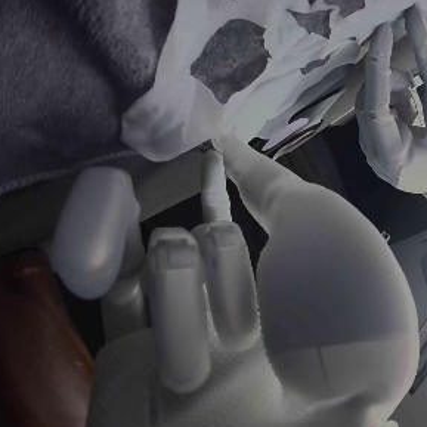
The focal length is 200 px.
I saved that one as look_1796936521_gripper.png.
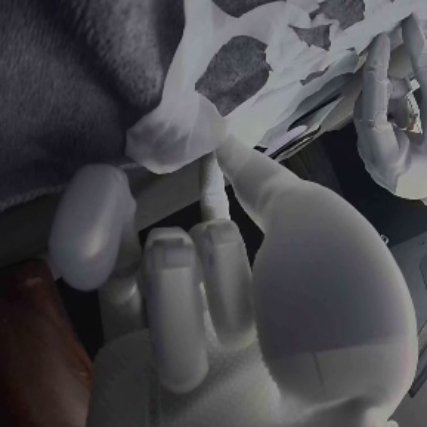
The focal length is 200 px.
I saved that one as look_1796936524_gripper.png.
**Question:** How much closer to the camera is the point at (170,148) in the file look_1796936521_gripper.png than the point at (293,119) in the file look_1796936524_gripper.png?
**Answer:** 0.098 m.

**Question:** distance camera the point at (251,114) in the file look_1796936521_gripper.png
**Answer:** 0.155 m.

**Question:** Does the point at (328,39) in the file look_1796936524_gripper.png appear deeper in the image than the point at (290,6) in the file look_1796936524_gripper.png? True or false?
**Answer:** True.

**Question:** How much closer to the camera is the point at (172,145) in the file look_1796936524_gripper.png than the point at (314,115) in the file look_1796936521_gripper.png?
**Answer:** 0.176 m.

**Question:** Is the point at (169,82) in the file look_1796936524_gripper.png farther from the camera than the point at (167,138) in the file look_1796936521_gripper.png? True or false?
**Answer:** False.

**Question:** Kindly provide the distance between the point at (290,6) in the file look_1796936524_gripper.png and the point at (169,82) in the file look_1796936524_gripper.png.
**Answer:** 0.053 m.

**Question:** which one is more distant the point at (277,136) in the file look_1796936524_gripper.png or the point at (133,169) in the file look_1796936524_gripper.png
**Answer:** The point at (277,136) in the file look_1796936524_gripper.png.

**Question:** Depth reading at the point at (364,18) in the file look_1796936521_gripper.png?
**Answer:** 0.081 m.

